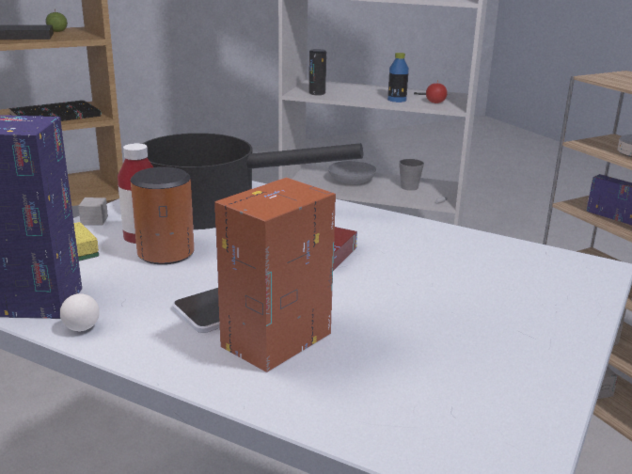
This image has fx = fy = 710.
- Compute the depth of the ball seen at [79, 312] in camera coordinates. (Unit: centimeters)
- 74.9 cm
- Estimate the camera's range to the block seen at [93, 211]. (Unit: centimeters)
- 101.9 cm
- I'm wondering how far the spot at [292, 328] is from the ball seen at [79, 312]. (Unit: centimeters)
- 22.5 cm
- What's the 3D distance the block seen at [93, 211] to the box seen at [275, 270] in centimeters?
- 45.2 cm
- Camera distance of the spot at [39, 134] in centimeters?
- 71.5 cm
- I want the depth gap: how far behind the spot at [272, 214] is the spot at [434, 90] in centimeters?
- 146.1 cm
